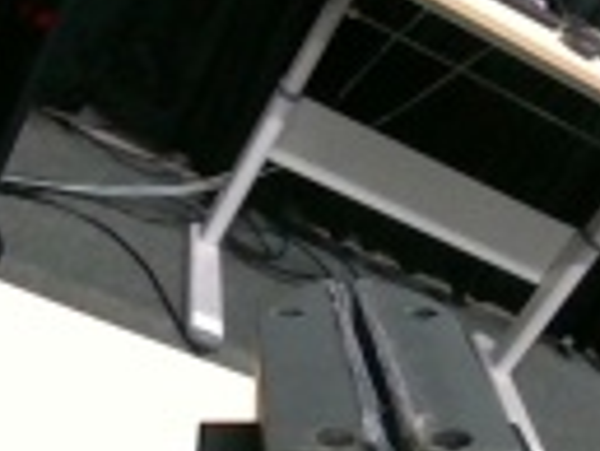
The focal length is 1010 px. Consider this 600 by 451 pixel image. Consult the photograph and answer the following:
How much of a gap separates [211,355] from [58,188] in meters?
0.526

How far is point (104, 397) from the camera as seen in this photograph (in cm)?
42.1

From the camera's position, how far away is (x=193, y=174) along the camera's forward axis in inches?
95.48

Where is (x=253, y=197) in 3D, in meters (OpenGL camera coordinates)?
(-0.117, 0.065, -2.476)

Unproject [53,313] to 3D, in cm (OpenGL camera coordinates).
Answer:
(-11.2, -4.0, -45.3)

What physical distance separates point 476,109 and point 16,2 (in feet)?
3.524

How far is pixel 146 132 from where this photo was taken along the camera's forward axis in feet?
7.848

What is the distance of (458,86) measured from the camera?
7.454 feet

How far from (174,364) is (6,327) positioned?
8.2 centimetres

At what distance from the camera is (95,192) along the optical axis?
2.133m

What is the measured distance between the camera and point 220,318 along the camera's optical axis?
6.253 feet

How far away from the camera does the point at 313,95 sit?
2.268 meters

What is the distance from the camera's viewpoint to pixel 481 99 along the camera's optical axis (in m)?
2.288

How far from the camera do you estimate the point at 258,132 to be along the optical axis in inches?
80.08

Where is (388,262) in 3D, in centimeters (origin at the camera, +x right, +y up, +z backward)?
(22.1, -9.8, -260.1)
